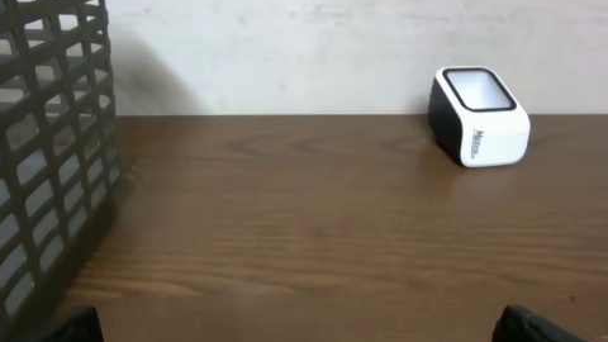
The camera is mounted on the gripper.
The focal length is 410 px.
Who is nearer to the camera, point [56, 253] or point [274, 203]?
(A) point [56, 253]
(B) point [274, 203]
A
Who is nearer to the camera, point [435, 129] or point [93, 129]?
(A) point [93, 129]
(B) point [435, 129]
A
Who is nearer to the camera, point [18, 202] or point [270, 65]?
(A) point [18, 202]
(B) point [270, 65]
A
From the camera, how far is point [459, 327]?
(A) 7.8 inches
(B) 11.7 inches
(C) 17.5 inches
B
Work out how far point [56, 253] is from point [18, 202].
(A) 1.3 inches
(B) 5.7 inches
(C) 2.7 inches
(D) 12.0 inches
C
Any idea how far point [270, 65] is from point [459, 327]?
(A) 16.8 inches
(B) 7.9 inches
(C) 3.7 inches
A
distance from point [274, 203] to point [435, 129]?
(A) 17.2 inches
(B) 10.2 inches
(C) 6.1 inches
(D) 3.6 inches
B
